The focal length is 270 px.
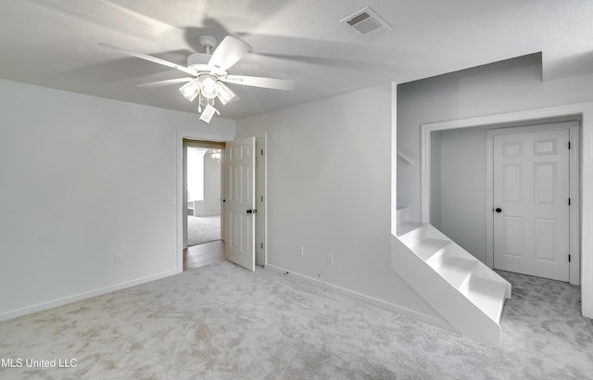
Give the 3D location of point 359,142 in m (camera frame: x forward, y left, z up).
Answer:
(3.04, -0.71, 0.54)

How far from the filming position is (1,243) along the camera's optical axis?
2664 millimetres

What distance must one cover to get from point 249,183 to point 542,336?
3.57 metres

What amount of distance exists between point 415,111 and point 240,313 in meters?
3.22

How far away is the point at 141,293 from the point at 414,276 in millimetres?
3105

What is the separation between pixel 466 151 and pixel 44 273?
5685mm

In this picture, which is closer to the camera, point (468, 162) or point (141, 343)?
point (141, 343)

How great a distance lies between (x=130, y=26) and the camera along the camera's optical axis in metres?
1.70

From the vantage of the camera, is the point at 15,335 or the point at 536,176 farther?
the point at 536,176

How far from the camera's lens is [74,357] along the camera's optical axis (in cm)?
209

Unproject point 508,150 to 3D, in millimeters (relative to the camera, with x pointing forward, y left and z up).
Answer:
(3879, -3041, 566)

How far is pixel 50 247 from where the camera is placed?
2922 millimetres

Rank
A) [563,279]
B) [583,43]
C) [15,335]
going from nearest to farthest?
[583,43] < [15,335] < [563,279]

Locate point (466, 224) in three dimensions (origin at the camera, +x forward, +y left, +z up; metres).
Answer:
(4.22, -2.66, -0.54)

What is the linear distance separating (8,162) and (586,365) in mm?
5271

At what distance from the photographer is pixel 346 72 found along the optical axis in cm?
251

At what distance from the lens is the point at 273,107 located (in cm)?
372

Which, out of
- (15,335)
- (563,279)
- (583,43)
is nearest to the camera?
(583,43)

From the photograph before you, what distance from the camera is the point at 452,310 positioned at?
7.95ft

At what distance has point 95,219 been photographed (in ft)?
10.6

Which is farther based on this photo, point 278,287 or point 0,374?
point 278,287

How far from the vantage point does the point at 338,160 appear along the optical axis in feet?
10.6

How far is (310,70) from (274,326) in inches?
93.2
